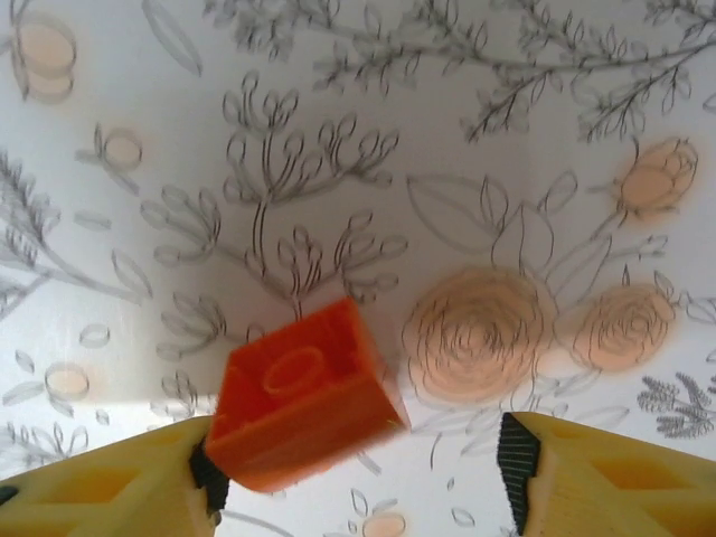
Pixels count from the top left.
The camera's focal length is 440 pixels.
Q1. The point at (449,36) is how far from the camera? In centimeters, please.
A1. Approximately 8.5 cm

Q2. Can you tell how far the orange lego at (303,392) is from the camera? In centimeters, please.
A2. Approximately 7.6 cm

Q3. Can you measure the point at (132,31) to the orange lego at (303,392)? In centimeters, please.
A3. Approximately 7.1 cm

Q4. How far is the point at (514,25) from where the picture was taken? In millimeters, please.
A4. Approximately 86 mm

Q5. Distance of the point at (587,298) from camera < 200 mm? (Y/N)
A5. Y

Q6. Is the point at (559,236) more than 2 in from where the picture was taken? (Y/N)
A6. Y

